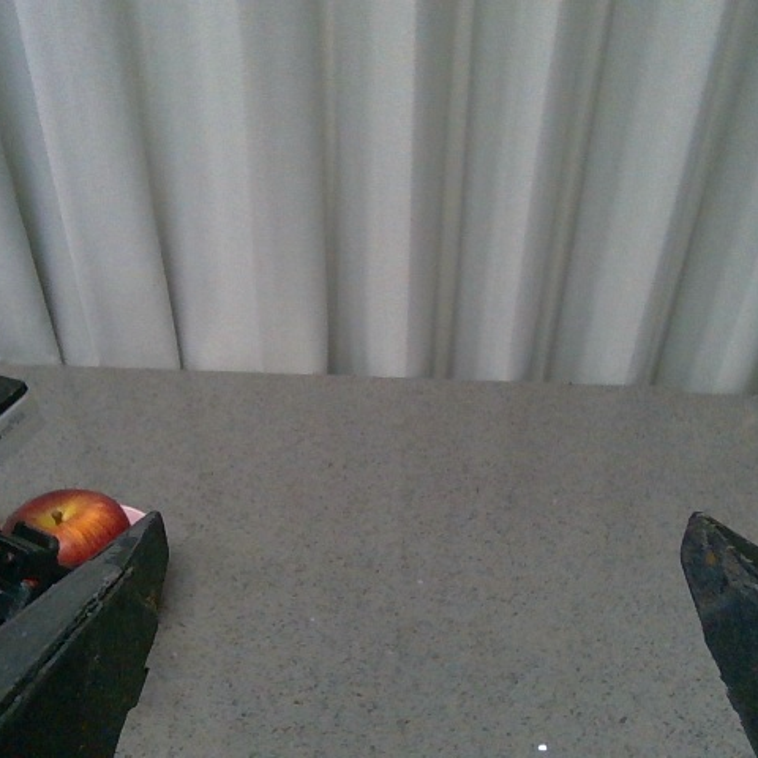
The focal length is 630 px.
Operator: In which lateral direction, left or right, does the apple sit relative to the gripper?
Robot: left
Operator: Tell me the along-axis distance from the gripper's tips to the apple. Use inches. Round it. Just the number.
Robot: 9
